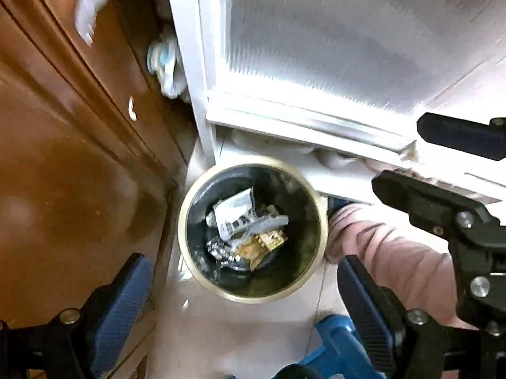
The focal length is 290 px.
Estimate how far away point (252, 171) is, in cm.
52.7
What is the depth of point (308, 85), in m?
0.258
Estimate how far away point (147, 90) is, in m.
0.296
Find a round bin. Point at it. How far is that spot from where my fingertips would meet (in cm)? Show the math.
Where the fingertips would meet: pixel (247, 253), depth ≈ 13.1 cm
Round bin: pixel (276, 183), depth ≈ 54.1 cm
Ahead = object depth - fingertip depth = 54.1 - 13.1 = 41.0 cm
Right of the fingertips ≈ 5.3 cm
Down from the fingertips ≈ -2.3 cm
Straight-line distance = sqrt(ahead^2 + right^2 + down^2) = sqrt(41.0^2 + 5.3^2 + (-2.3)^2) = 41.4 cm
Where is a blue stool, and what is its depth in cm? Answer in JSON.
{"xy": [342, 354], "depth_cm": 49.3}
